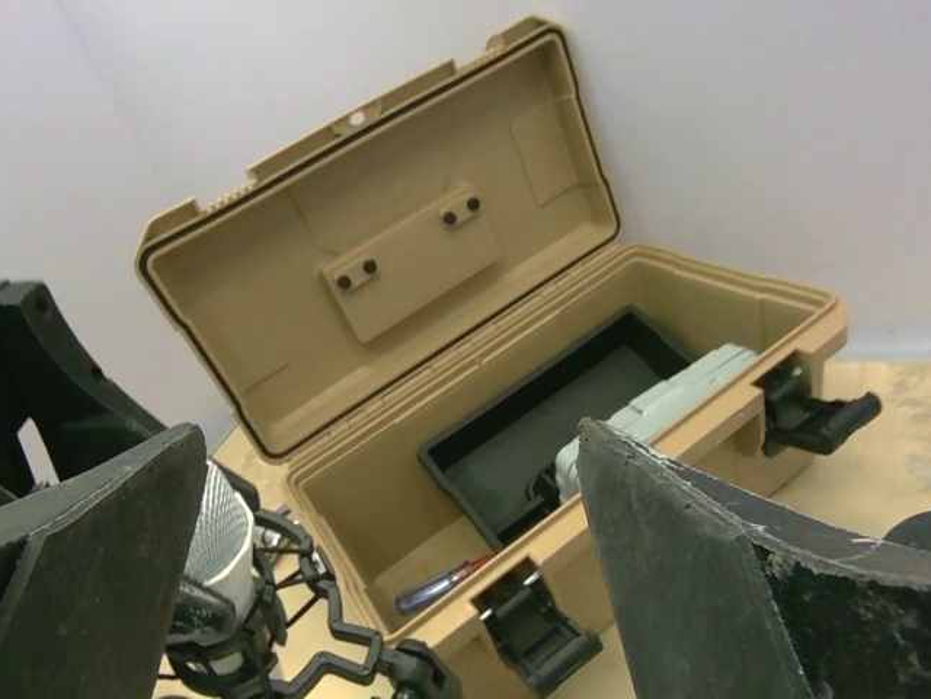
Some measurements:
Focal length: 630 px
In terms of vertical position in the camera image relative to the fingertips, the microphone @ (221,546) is further down.
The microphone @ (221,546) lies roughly 9.2 centimetres from the fingertips.
